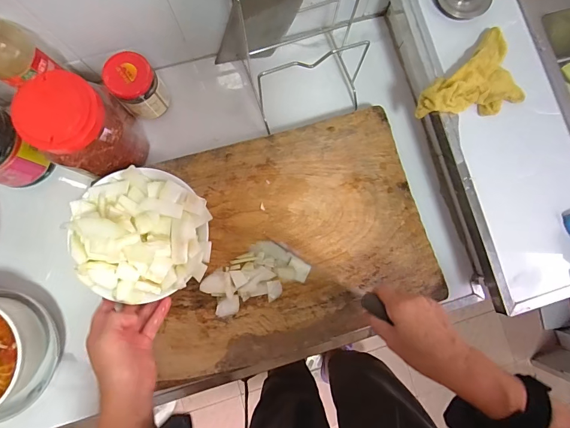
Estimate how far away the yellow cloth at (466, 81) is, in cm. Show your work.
Edge pixels: (418, 97), (524, 97)
Actual size: about 15.0 cm
Size in the image = 524 - 418 = 106 px
Focal length: about 340 px
Distance = focal length * actual size / size in the image = 340 * 15.0 / 106 = 48.1 cm
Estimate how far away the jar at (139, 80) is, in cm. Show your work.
Edge pixels: (112, 54), (160, 116)
Actual size: about 11.5 cm
Size in the image = sqrt((160 - 112)^2 + (116 - 54)^2) = 78 px
Distance = focal length * actual size / size in the image = 340 * 11.5 / 78 = 50.1 cm
